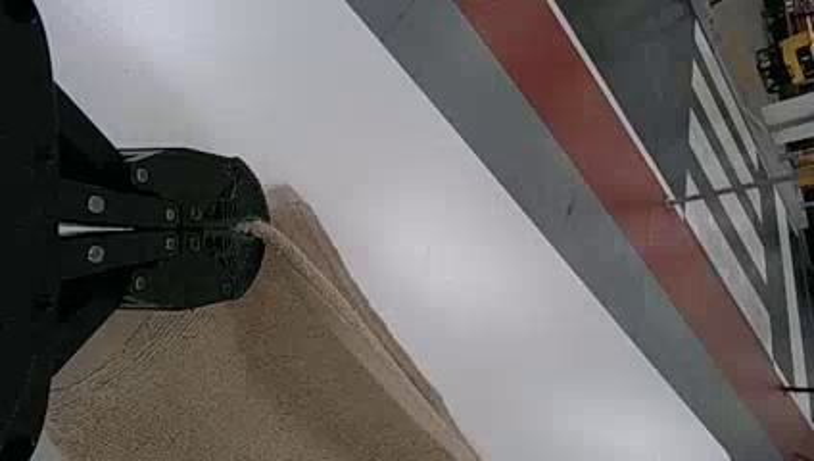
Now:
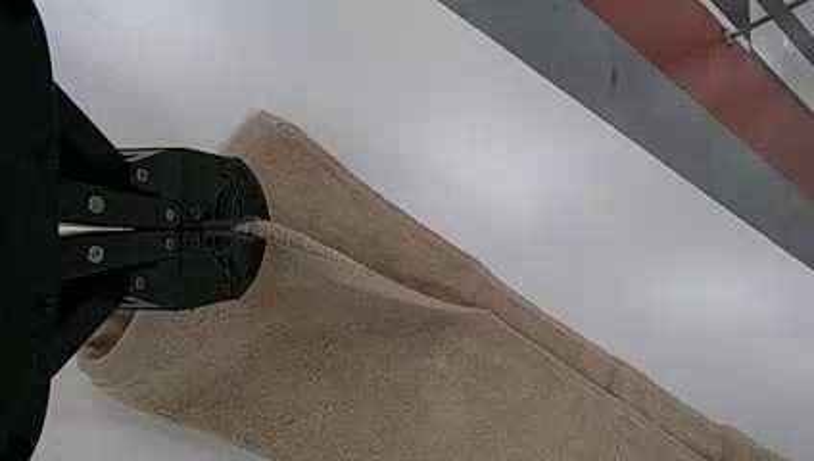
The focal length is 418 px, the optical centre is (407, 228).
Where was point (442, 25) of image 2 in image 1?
[428, 130]
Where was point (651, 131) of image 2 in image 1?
[593, 268]
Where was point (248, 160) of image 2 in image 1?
hidden
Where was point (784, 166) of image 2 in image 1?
[699, 329]
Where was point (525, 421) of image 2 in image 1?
out of view
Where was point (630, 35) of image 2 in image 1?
[589, 179]
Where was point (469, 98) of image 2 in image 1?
[437, 206]
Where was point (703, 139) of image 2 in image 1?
[636, 287]
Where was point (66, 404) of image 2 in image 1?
out of view
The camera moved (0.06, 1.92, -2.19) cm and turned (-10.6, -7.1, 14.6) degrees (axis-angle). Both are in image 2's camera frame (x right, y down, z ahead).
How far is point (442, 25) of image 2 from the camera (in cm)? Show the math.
In image 1: (428, 130)
Lens distortion: small
Without the rotation = (428, 130) rotated by (10.6, 7.1, -14.6) degrees = (445, 34)
Parallax in y = 34 - 25 = 9 px, too small to triangulate
Depth by eye ~ 37.5 cm
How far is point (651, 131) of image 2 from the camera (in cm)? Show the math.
In image 1: (593, 268)
Lens distortion: small
Without the rotation = (593, 268) rotated by (10.6, 7.1, -14.6) degrees = (655, 132)
Parallax in x = 655 - 651 = 4 px, too small to triangulate
Depth by eye ~ 204.9 cm
